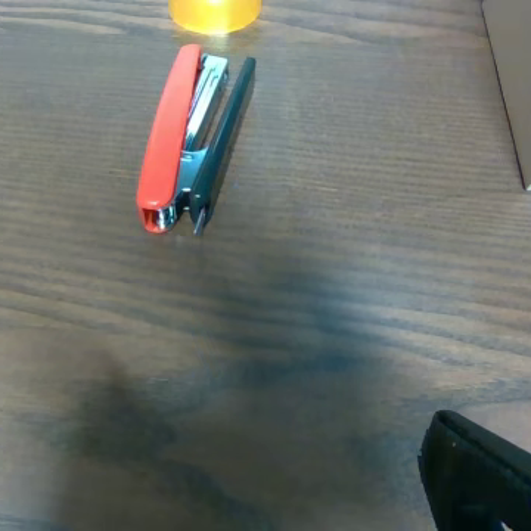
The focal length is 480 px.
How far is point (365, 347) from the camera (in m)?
0.181
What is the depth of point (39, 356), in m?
0.186
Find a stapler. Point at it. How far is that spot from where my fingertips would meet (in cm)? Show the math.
Where the fingertips would meet: at (191, 436), depth ≈ 9.5 cm
Stapler: at (183, 167), depth ≈ 20.4 cm
Ahead = object depth − fingertip depth = 20.4 − 9.5 = 10.9 cm
Right of the fingertips ≈ -0.4 cm
Down from the fingertips ≈ -7.6 cm
Distance = √(ahead² + right² + down²) = √(10.9² + (-0.4)² + (-7.6)²) = 13.3 cm
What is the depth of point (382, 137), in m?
0.229
